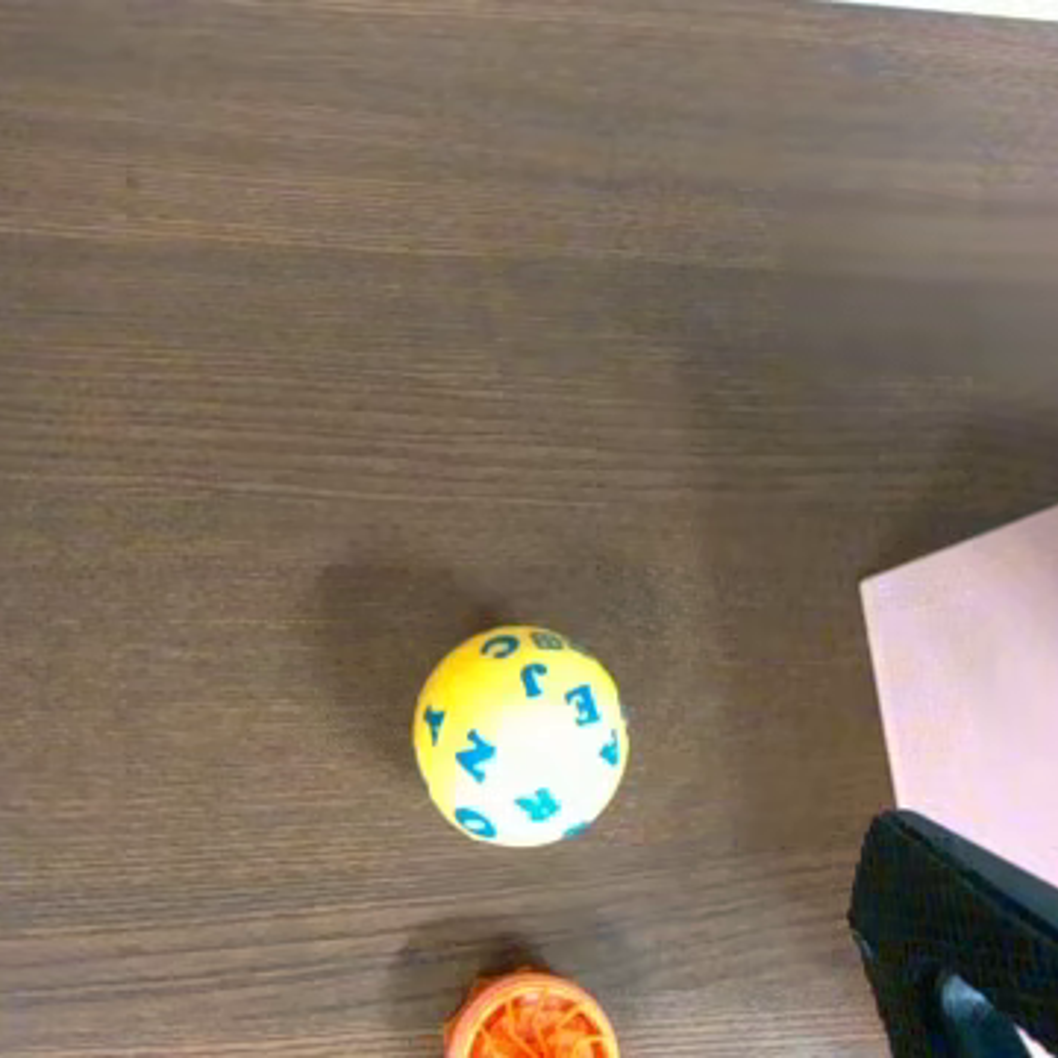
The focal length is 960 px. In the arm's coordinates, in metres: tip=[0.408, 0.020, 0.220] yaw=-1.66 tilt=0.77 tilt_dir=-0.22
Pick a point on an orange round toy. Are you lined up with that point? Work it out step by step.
Orange round toy: at (530, 1015)
Going straight down, the gripper lands at: (325, 843)
Gap right in the picture ≈ 0.063 m
Gap up in the picture ≈ -0.050 m
Picture right, in the arm's axes = (cos(yaw), sin(yaw)) = (cos(-1.66), sin(-1.66)) = (-0.089, -0.996)
Picture up, in the arm's axes = (-sin(yaw), cos(yaw)) = (0.996, -0.089)
Move = gap right * picture right + gap up * picture up = 0.063 * (-0.089, -0.996) + (-0.050) * (0.996, -0.089) = (-0.055, -0.058) m
Goal = tip + move = (0.408, 0.020) + (-0.055, -0.058) = (0.353, -0.038) m
Length of the move = sqrt((-0.055)^2 + (-0.058)^2) = 0.080 m
Lined up (within 0.02 m)? 0.080 >= 0.02, so no
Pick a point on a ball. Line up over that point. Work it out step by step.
Ball: at (521, 736)
Going straight down, the gripper lands at: (325, 843)
Gap right in the picture ≈ 0.052 m
Gap up in the picture ≈ 0.030 m
Picture right, in the arm's axes = (cos(yaw), sin(yaw)) = (cos(-1.66), sin(-1.66)) = (-0.089, -0.996)
Picture up, in the arm's axes = (-sin(yaw), cos(yaw)) = (0.996, -0.089)
Move = gap right * picture right + gap up * picture up = 0.052 * (-0.089, -0.996) + 0.030 * (0.996, -0.089) = (0.025, -0.054) m
Goal = tip + move = (0.408, 0.020) + (0.025, -0.054) = (0.433, -0.034) m
Length of the move = sqrt(0.025^2 + (-0.054)^2) = 0.060 m
Lined up before the move (within 0.02 m)? 0.060 >= 0.02, so no
